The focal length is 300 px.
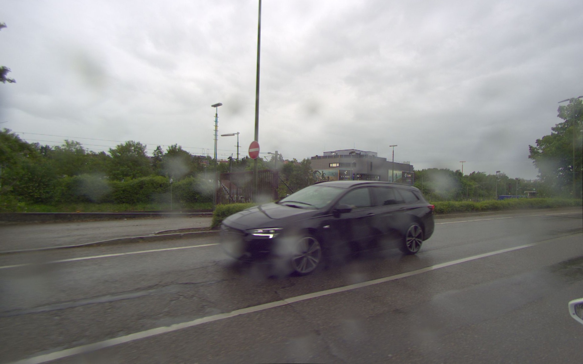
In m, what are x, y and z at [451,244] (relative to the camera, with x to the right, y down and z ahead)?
(3.84, 1.40, 7.25)

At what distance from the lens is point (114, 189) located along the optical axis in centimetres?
4391

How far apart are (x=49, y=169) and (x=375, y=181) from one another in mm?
45487

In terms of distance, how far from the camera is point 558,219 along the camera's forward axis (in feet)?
39.7

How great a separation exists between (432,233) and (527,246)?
7.99 feet

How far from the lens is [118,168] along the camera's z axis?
48.9m

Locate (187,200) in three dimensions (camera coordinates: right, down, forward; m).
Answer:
(-17.92, 2.58, 50.55)

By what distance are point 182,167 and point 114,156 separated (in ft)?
37.6

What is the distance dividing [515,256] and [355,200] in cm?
346

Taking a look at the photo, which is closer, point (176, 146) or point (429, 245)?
point (429, 245)

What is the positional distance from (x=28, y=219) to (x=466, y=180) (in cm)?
5437

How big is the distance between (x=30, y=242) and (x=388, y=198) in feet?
24.7

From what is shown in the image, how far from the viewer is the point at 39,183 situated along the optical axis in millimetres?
39542

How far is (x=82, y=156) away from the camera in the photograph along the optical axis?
153ft

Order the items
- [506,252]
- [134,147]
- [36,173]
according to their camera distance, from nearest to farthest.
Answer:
[506,252]
[36,173]
[134,147]

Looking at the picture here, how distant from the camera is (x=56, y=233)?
7.53 meters

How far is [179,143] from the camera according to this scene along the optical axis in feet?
191

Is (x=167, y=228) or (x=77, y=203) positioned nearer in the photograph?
(x=167, y=228)

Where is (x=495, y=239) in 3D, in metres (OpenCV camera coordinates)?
(5.24, 1.38, 7.78)

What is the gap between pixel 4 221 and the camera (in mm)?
8799

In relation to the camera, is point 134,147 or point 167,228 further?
point 134,147

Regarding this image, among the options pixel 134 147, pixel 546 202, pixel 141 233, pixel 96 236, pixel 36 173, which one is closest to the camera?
pixel 96 236

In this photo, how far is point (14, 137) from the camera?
10.3m
